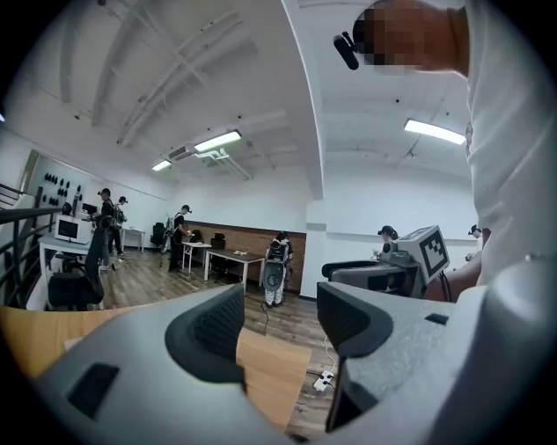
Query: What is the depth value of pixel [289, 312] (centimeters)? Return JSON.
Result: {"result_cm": 199.9}
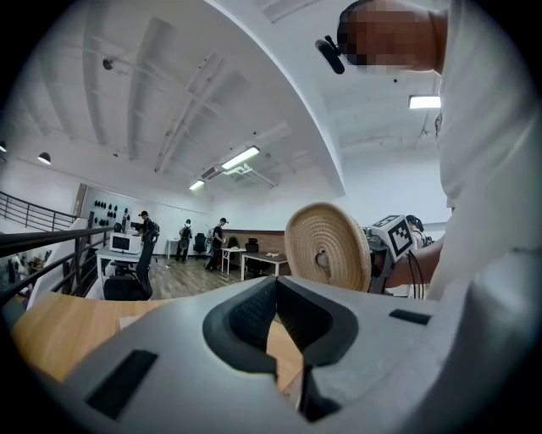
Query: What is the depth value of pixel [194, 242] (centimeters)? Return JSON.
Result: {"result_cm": 520.3}
